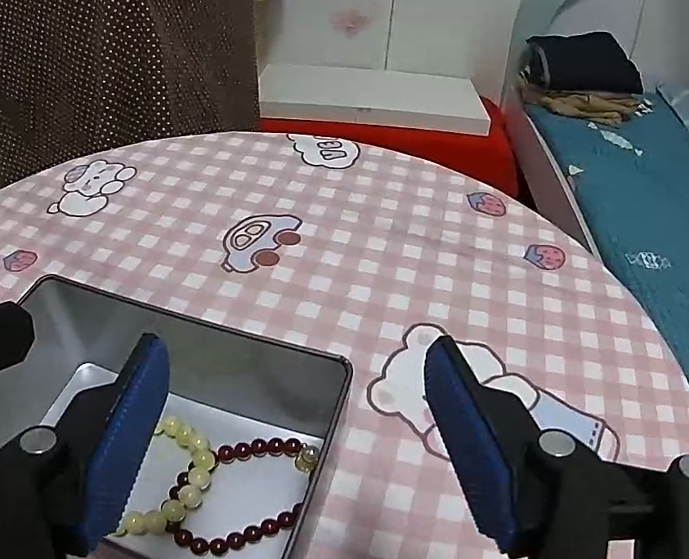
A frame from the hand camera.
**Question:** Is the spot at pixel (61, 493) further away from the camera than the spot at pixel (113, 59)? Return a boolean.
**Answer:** False

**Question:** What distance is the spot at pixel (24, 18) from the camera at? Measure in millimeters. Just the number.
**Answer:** 639

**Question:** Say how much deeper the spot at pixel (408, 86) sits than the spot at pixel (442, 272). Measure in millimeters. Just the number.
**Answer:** 1032

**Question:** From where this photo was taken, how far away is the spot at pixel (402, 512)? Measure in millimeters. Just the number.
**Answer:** 205

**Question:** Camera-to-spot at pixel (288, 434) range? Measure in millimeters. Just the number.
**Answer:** 225

